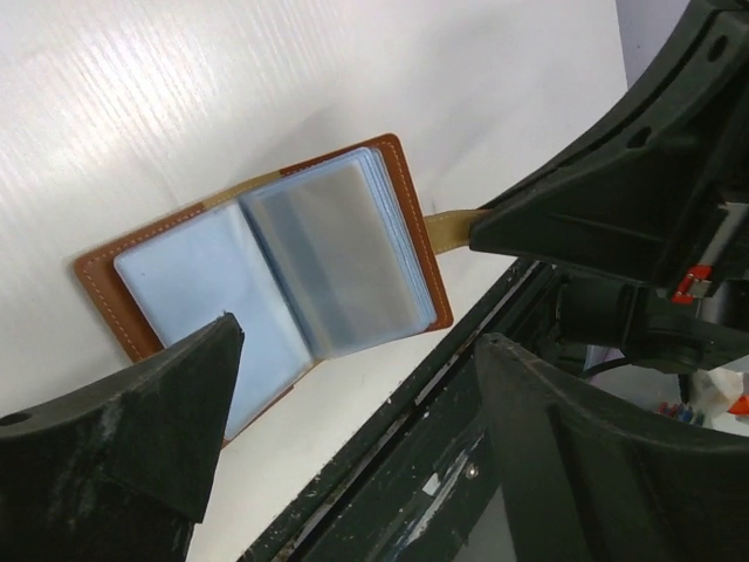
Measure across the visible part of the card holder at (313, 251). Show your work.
Actual size ~ 14.0 cm
Opposite edges: (132, 357), (426, 225)
Apparent size = sqrt((426 - 132)**2 + (357 - 225)**2) = 322 px
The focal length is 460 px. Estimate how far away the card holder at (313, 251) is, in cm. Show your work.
Depth = focal length * actual size / apparent size = 460 * 14.0 / 322 = 20.0 cm
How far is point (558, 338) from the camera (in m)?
0.432
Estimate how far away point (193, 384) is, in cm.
11.9
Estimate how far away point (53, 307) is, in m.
0.170
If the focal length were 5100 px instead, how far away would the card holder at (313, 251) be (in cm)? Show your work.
Depth = focal length * actual size / apparent size = 5100 * 14.0 / 322 = 221.7 cm
